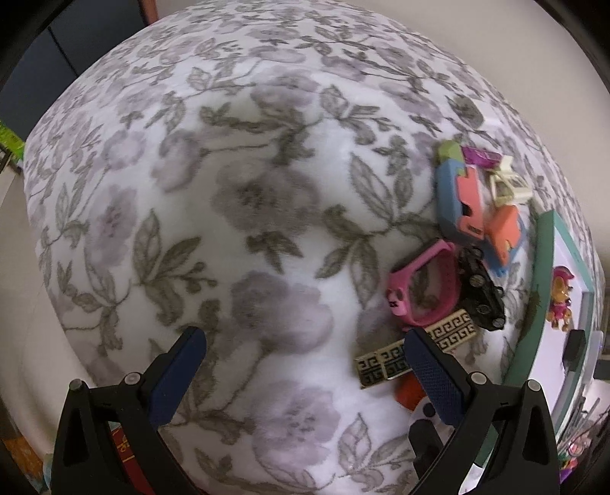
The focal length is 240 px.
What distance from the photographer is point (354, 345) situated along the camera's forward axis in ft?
0.457

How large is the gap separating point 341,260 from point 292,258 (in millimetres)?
31

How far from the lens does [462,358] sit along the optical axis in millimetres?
143

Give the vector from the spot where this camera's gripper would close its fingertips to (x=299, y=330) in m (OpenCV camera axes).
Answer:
(-0.002, 0.007, 0.008)

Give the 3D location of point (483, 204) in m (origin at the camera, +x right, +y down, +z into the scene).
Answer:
(0.172, -0.055, 0.171)

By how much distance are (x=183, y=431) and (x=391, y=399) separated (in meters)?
0.149

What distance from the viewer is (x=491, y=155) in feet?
0.568

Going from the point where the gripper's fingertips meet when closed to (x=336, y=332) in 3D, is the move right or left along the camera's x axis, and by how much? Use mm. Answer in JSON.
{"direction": "right", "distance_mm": 20}

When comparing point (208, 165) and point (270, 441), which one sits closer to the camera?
point (270, 441)

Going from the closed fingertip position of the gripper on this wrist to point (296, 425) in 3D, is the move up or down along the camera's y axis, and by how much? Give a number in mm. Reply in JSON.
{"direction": "down", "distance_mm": 72}

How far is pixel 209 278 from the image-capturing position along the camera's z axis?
0.139m

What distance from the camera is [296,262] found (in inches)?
5.73

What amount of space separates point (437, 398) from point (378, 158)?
167 millimetres

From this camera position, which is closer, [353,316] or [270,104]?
[353,316]

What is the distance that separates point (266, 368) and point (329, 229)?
0.098m

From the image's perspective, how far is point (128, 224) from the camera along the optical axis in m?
0.140

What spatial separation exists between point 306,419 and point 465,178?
0.715 ft

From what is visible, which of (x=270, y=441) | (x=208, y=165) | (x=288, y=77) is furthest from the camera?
(x=288, y=77)

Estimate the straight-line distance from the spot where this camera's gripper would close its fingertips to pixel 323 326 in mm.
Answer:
16

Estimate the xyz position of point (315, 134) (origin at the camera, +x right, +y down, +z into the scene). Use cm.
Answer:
(0.9, -10.0, 16.5)

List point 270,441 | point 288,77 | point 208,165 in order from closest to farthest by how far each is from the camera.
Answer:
point 270,441 → point 208,165 → point 288,77

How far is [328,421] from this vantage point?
5.05 inches

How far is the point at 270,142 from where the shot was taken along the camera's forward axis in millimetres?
160

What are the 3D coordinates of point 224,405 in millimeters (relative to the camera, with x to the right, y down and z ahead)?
(-52, 93, 124)

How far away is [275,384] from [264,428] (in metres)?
0.035

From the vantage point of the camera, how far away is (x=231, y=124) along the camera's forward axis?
16.1cm
